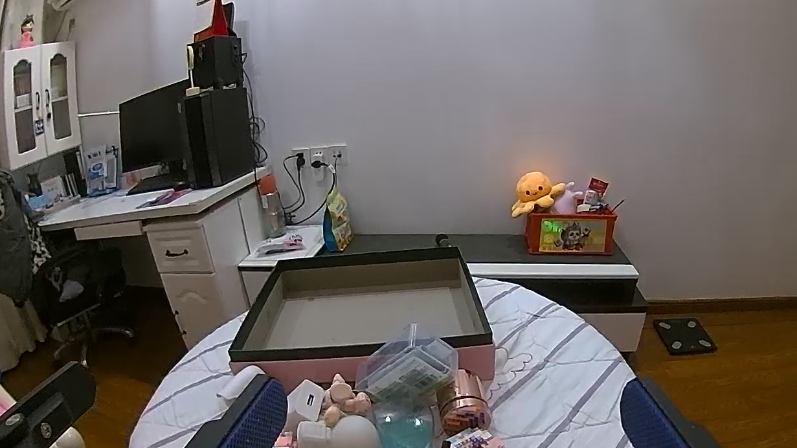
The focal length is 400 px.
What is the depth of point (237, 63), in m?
1.30
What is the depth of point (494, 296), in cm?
57.0
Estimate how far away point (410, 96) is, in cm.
146.0
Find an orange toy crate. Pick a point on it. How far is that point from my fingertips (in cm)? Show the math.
Where the fingertips would meet: pixel (454, 377), depth ~ 12.9 cm
Orange toy crate: pixel (586, 233), depth ~ 141.4 cm
Ahead = object depth - fingertip depth = 141.4 - 12.9 = 128.5 cm
Right of the fingertips ~ 49.9 cm
Down from the fingertips ~ -16.0 cm
Distance = sqrt(ahead**2 + right**2 + down**2) = sqrt(128.5**2 + 49.9**2 + (-16.0)**2) = 138.8 cm
